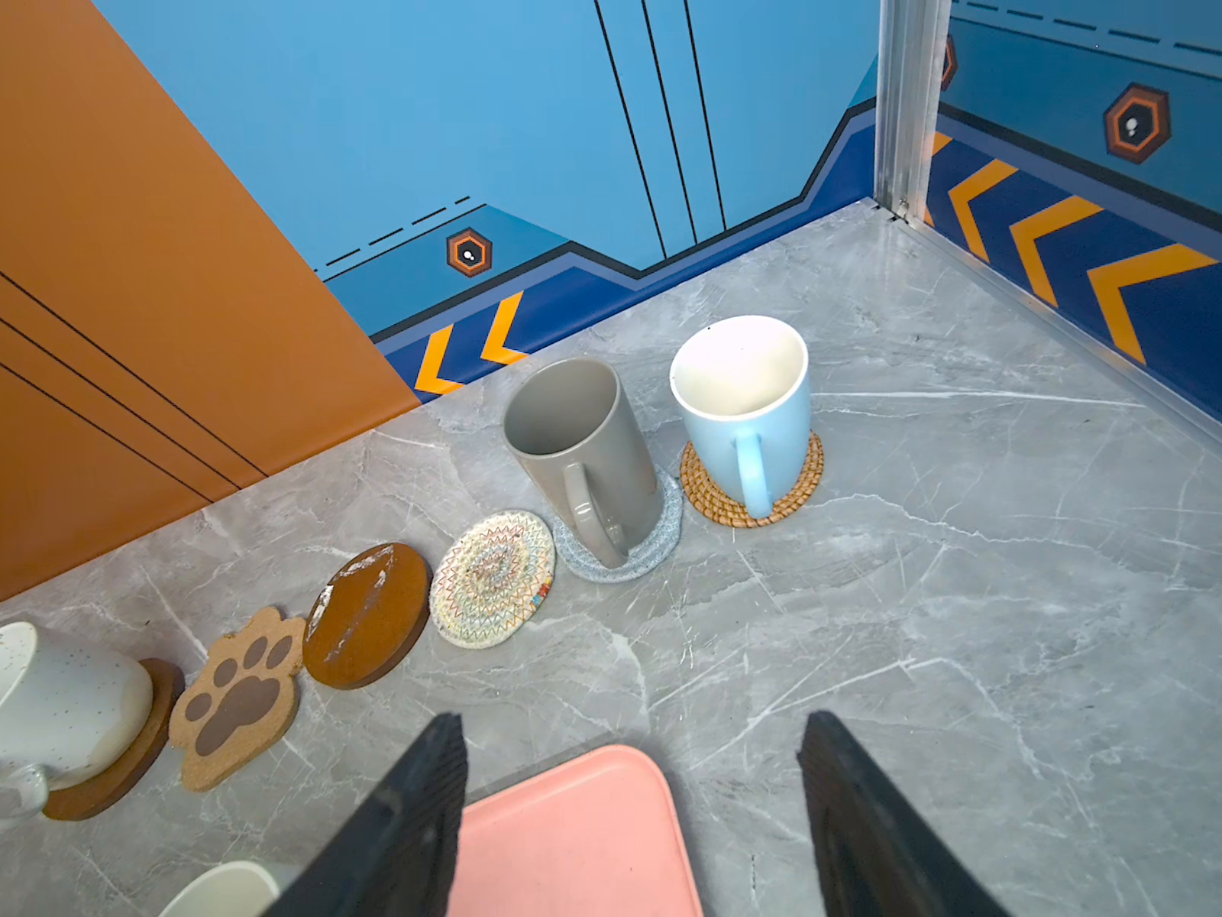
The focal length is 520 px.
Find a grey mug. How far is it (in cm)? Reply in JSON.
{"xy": [595, 488], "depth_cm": 32.0}
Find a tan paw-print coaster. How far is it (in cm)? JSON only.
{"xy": [239, 704], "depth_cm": 39.8}
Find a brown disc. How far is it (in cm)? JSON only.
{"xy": [371, 609], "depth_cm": 41.0}
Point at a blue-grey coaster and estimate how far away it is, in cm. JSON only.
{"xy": [656, 545], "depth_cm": 37.5}
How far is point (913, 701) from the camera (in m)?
0.278
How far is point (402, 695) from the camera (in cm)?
36.9
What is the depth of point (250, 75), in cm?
38.4
